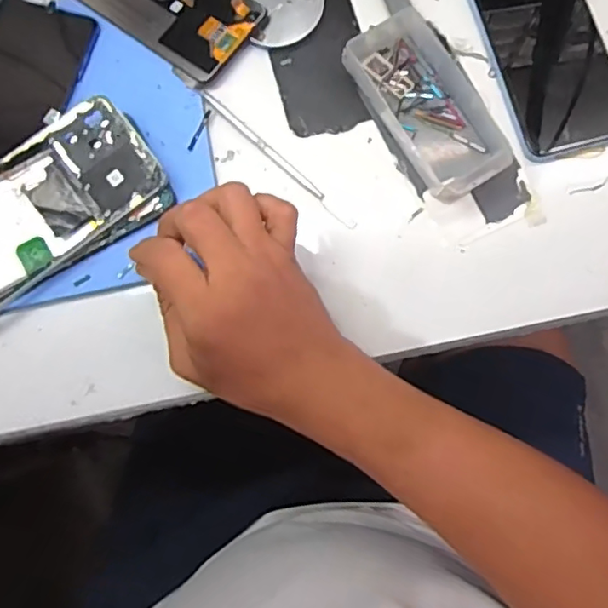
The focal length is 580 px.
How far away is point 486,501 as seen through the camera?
1.067ft

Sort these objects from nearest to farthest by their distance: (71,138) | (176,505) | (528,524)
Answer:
(528,524)
(71,138)
(176,505)

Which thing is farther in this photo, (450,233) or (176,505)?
(176,505)

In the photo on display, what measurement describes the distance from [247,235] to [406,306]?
117 mm

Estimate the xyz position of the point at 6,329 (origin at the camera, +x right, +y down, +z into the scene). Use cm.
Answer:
(-18.9, 1.4, 38.8)

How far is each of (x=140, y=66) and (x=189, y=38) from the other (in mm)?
39

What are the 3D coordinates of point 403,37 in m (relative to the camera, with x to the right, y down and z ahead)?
(0.070, -0.187, 0.385)

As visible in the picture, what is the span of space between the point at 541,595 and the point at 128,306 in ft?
0.95

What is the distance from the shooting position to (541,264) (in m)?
0.37

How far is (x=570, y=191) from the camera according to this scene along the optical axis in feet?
1.22

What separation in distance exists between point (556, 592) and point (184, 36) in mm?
409

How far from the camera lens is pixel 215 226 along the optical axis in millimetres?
309

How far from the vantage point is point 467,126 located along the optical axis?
0.38 m

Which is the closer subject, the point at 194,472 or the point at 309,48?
the point at 309,48

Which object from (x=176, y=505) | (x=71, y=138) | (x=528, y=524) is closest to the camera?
(x=528, y=524)

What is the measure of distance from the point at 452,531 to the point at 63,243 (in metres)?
0.29

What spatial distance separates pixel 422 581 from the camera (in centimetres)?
36.1

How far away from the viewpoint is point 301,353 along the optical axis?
313mm

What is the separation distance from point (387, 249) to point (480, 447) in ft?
0.43

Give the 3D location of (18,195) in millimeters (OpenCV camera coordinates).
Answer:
(-179, -71, 374)

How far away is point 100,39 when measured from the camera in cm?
40.0

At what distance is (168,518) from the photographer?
567 mm

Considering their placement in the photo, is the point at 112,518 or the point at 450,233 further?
the point at 112,518
